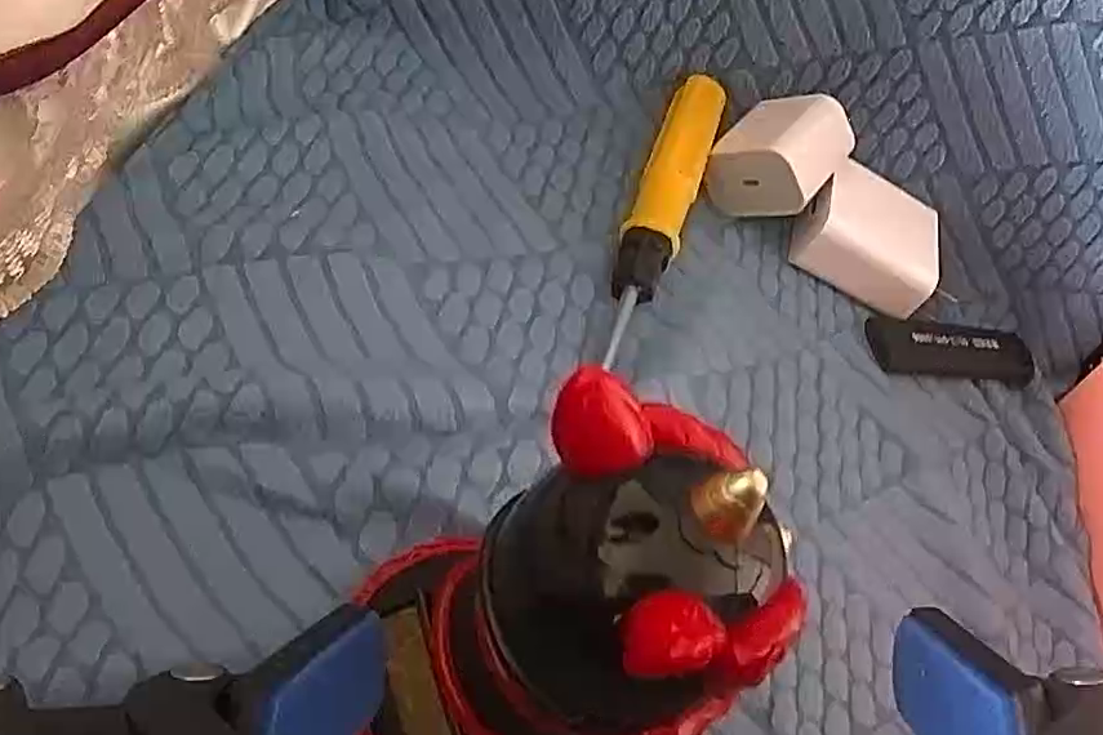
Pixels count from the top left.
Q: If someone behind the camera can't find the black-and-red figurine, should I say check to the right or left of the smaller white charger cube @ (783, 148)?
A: left
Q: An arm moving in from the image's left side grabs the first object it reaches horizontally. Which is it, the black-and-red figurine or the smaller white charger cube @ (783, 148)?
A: the black-and-red figurine
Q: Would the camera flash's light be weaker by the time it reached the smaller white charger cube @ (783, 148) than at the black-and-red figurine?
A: yes
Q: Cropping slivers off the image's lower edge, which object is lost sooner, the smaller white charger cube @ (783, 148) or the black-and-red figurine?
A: the black-and-red figurine
